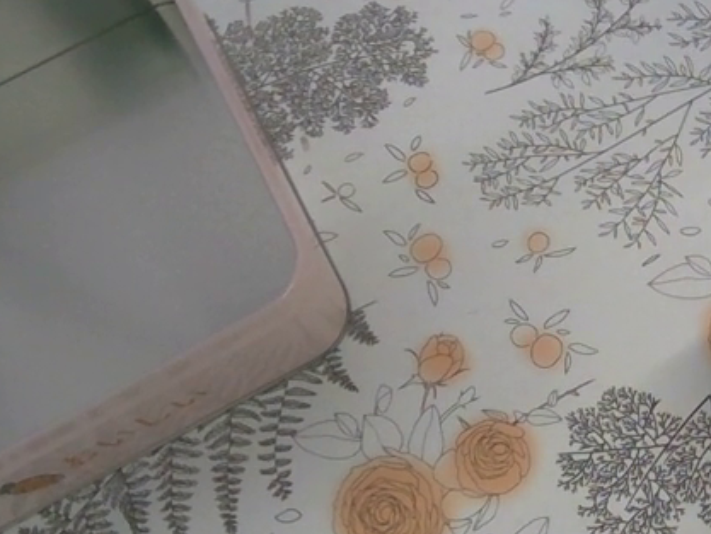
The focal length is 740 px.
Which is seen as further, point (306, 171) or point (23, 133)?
point (23, 133)

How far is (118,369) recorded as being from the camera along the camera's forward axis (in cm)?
30.5

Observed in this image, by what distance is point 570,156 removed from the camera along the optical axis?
0.933 ft

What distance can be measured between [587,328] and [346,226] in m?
0.10

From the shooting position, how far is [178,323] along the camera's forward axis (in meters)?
0.30

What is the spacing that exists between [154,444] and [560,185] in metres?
0.18

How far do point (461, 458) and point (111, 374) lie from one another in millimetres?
143

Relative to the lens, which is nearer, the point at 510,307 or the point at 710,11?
the point at 510,307

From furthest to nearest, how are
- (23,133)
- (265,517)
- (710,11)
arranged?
(23,133)
(710,11)
(265,517)

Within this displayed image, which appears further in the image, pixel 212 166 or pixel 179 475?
pixel 212 166

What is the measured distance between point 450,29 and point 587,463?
18.8 cm

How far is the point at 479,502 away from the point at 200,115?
0.20 m

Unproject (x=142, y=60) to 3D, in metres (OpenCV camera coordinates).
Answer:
(-0.092, -0.091, 0.352)

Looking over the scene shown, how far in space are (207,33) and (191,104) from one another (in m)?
0.06

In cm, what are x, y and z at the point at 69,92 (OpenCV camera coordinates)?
(-12.3, -7.6, 35.4)

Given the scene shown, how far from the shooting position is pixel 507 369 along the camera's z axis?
0.858ft

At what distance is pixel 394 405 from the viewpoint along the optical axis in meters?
0.27

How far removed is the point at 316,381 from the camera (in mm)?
278

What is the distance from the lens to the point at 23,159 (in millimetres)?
353

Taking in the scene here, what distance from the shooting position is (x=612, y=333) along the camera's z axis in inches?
10.09

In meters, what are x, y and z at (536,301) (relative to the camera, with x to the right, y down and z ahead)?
(0.067, 0.013, 0.268)

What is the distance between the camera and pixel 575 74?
297 millimetres

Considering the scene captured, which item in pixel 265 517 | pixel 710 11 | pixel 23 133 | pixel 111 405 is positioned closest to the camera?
pixel 111 405
